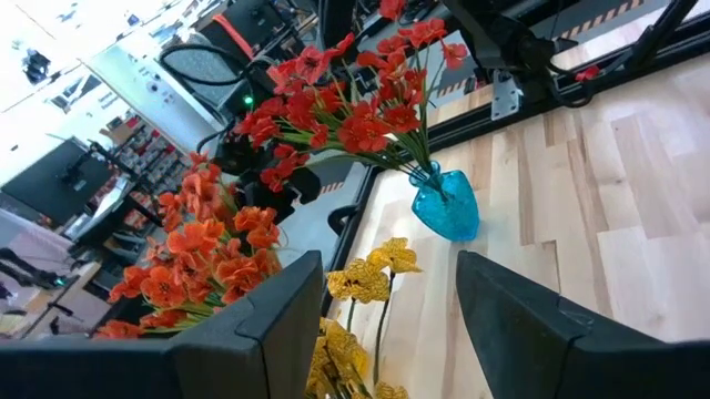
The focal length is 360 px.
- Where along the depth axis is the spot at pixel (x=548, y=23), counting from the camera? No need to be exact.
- approx. 32 in
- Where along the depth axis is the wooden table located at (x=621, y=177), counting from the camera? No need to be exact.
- approx. 18 in
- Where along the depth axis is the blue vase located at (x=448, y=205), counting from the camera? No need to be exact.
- approx. 19 in
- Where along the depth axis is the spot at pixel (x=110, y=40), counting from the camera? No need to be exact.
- approx. 188 in
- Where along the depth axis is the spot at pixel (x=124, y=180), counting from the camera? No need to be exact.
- approx. 123 in
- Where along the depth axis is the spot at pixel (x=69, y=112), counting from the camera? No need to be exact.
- approx. 180 in
